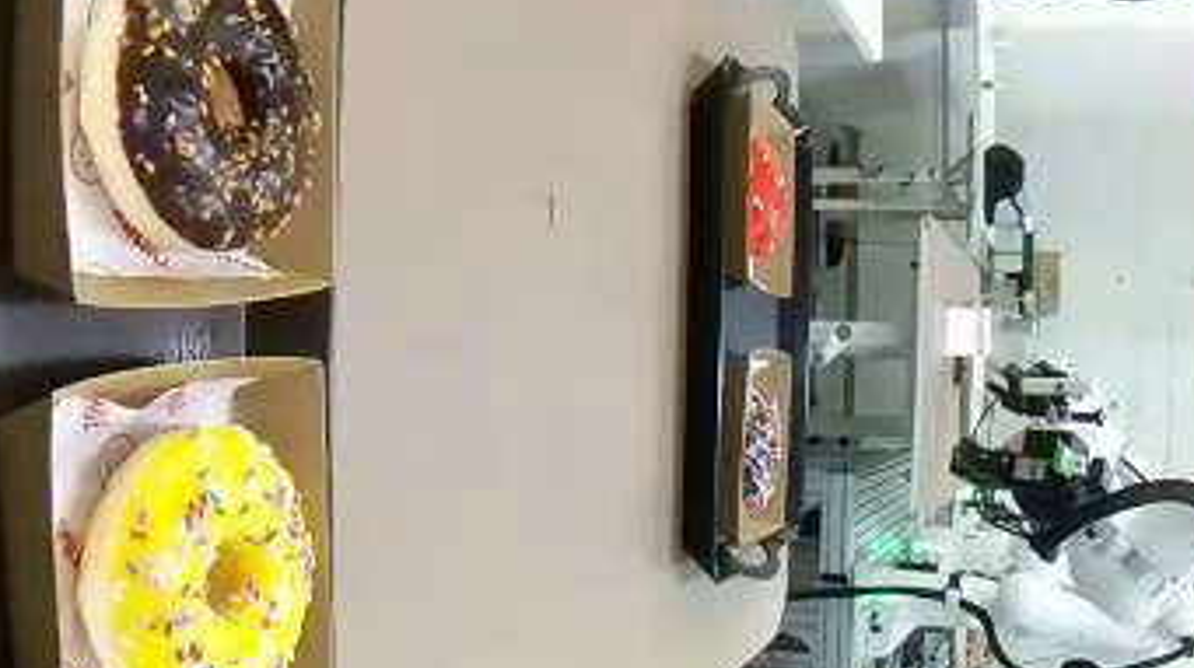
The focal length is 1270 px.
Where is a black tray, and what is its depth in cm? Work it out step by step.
Location: (737, 316)
Edge pixels: (743, 575), (753, 72)
Span in pixels = √((753 − 743)² + (575 − 72)²) = 503 px
Real span ≈ 38.8 cm
Depth = focal length × real span / span in pixels = 1270 × 38.8 / 503 = 98.0 cm
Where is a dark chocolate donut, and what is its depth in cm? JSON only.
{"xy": [222, 183], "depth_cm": 35.6}
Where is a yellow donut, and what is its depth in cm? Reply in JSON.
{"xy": [197, 543], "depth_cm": 36.0}
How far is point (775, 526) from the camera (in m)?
1.024
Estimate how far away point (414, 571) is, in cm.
56.2
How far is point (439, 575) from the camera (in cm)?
58.0
